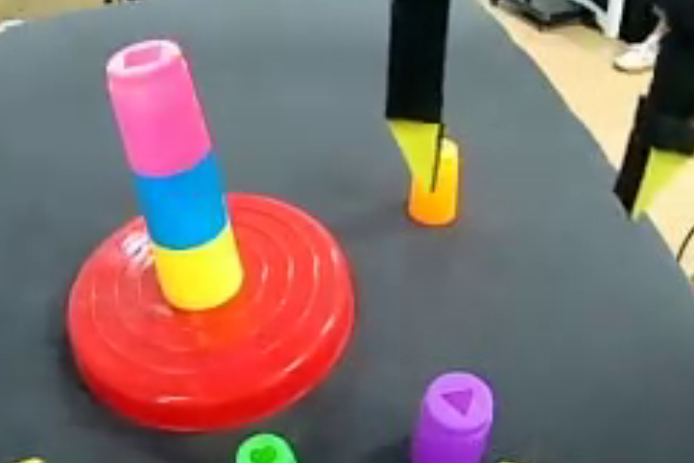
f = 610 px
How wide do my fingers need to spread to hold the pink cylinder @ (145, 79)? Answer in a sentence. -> To grasp the pink cylinder @ (145, 79), the gripper must open about 38 mm.
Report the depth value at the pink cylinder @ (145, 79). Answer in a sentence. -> Along the camera's viewing axis, the pink cylinder @ (145, 79) is 251 mm out.
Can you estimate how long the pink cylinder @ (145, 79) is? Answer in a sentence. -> The physical length of the pink cylinder @ (145, 79) comes to roughly 64 mm.
